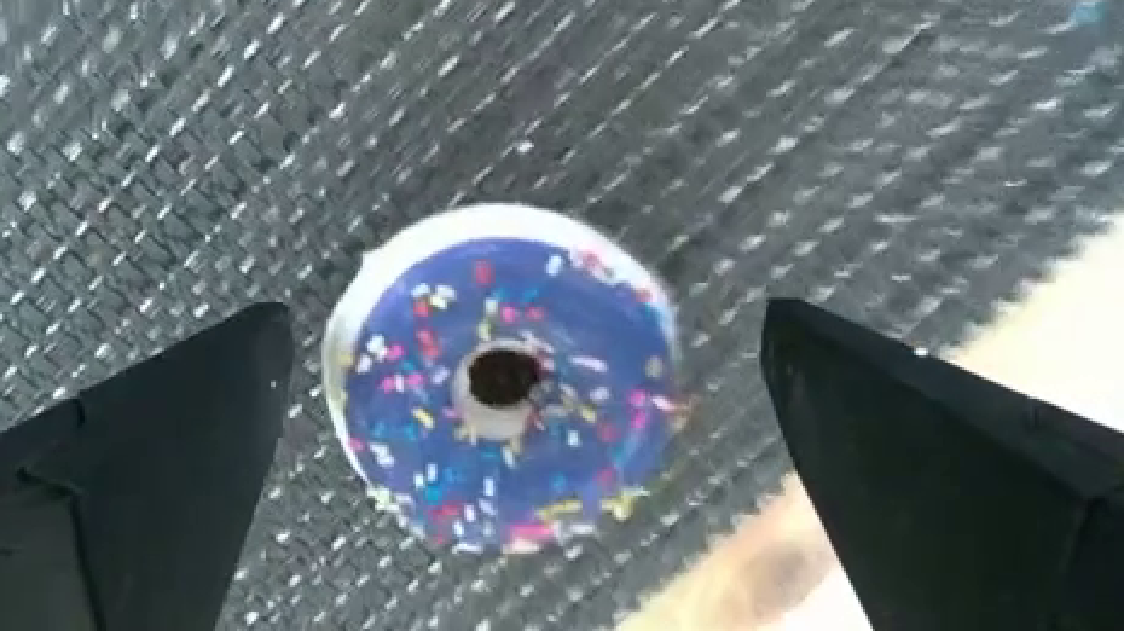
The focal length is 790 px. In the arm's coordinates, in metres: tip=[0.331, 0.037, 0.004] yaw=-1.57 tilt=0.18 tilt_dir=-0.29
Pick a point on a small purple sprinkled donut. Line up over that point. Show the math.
Small purple sprinkled donut: pixel (501, 375)
Going straight down, the gripper lands at: (535, 341)
Gap right in the picture ≈ -0.005 m
Gap up in the picture ≈ -0.004 m
Picture right, in the arm's axes = (cos(yaw), sin(yaw)) = (cos(-1.57), sin(-1.57)) = (0.001, -1.000)
Picture up, in the arm's axes = (-sin(yaw), cos(yaw)) = (1.000, 0.001)
Move = gap right · picture right + gap up · picture up = -0.005 · (0.001, -1.000) + (-0.004) · (1.000, 0.001) = (-0.004, 0.005) m
New position = tip + move = (0.331, 0.037) + (-0.004, 0.005) = (0.327, 0.042) m
Length of the move = √((-0.004)² + 0.005²) = 0.006 m
Lined up already (within 0.02 m)? 0.006 < 0.02, so yes
